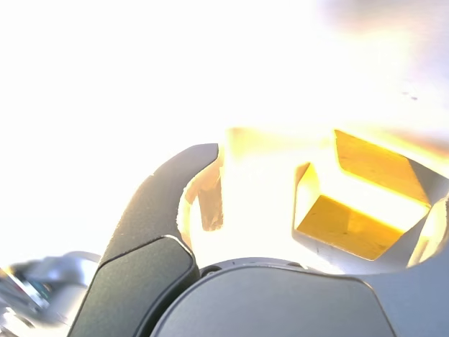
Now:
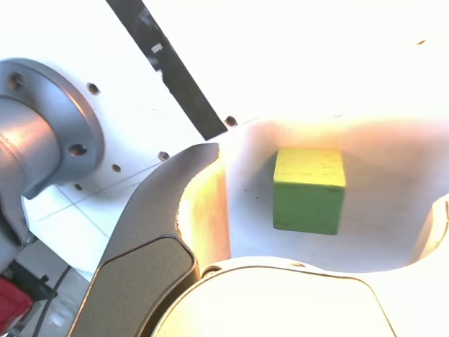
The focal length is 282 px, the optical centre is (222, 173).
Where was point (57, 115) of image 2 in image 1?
hidden
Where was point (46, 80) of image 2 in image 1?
hidden
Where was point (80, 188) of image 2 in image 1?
hidden
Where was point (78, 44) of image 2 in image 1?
hidden
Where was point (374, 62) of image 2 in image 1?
out of view
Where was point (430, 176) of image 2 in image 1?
out of view
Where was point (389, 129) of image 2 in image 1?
out of view
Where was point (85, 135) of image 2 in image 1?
hidden
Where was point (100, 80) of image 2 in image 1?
hidden
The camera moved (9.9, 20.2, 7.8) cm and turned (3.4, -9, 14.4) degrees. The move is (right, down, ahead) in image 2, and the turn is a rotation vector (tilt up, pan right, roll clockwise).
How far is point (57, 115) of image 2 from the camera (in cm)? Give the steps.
Match in image 1: hidden, so can't triangulate
Depth by eye ≈ 20.4 cm
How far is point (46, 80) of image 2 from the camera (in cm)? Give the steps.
Match in image 1: hidden, so can't triangulate
Depth by eye ≈ 19.6 cm
